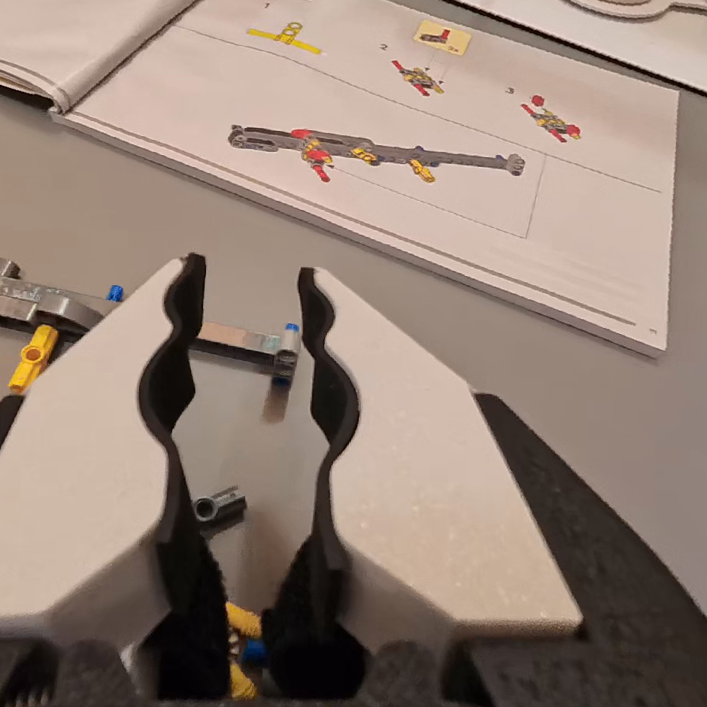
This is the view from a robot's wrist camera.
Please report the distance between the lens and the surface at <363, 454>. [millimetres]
About 85 millimetres
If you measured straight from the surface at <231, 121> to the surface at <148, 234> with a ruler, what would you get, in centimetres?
About 7.7 centimetres
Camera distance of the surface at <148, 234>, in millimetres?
About 228 millimetres
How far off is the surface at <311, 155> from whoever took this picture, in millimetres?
About 269 millimetres
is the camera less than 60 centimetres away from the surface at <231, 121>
Yes
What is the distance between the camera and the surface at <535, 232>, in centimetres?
About 27.3 centimetres
